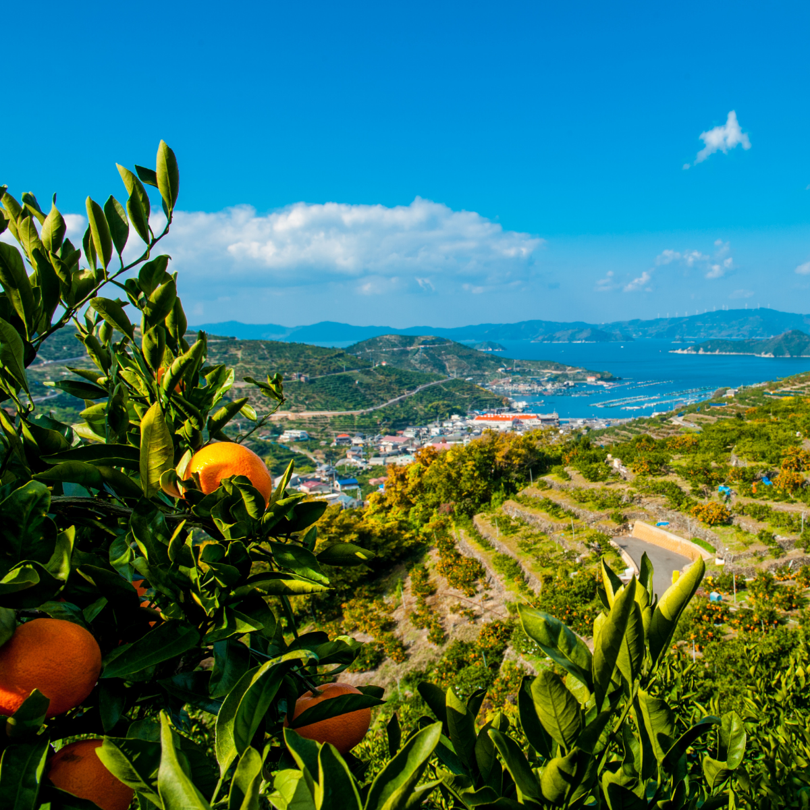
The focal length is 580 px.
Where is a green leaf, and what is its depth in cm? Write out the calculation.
Location: (612, 639)
Edge pixels: (596, 705), (630, 579)
Apparent size = √((630 − 596)² + (705 − 579)²) = 131 px
Physical size ≈ 8.5 cm
Depth = focal length × physical size / apparent size = 580 × 8.5 / 131 = 37.6 cm
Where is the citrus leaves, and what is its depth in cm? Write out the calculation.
Location: (154, 449)
Edge pixels: (150, 497), (156, 402)
Apparent size = √((156 − 150)² + (497 − 402)²) = 95 px
Physical size ≈ 7.2 cm
Depth = focal length × physical size / apparent size = 580 × 7.2 / 95 = 44.0 cm
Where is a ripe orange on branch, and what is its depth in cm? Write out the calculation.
Location: (228, 466)
Edge pixels: (190, 461), (270, 474)
Apparent size = √((270 − 190)² + (474 − 461)²) = 81 px
Physical size ≈ 7.3 cm
Depth = focal length × physical size / apparent size = 580 × 7.3 / 81 = 52.3 cm
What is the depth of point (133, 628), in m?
0.438
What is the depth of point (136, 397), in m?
0.616
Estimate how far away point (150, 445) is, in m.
0.447
